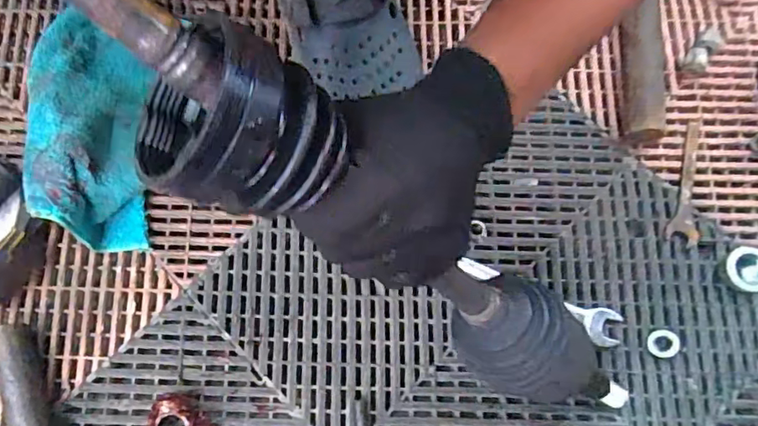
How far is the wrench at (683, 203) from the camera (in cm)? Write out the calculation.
Opposite edges: (691, 121), (689, 245)
True span parallel to the image plane ≈ 11.9 cm
Apparent span = √((691 - 689)² + (245 - 121)²) = 124 px
Focal length ≈ 560 px
Distance from the camera = focal length · true span / apparent span = 560 · 11.9 / 124 = 53.7 cm
